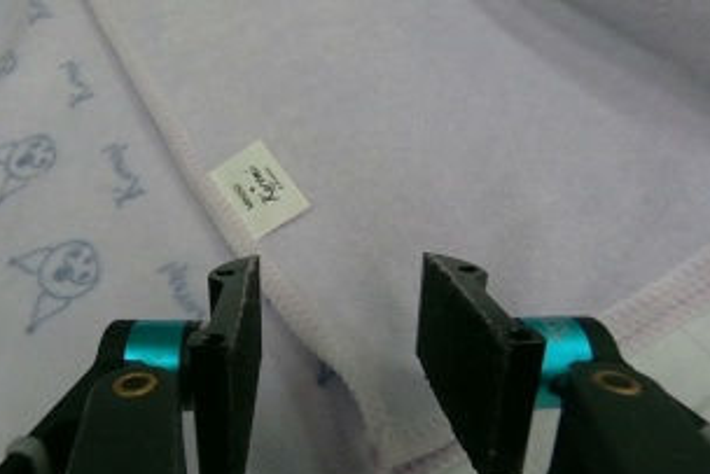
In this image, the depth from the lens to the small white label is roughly 16.6cm.
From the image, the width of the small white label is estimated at 2.2cm.
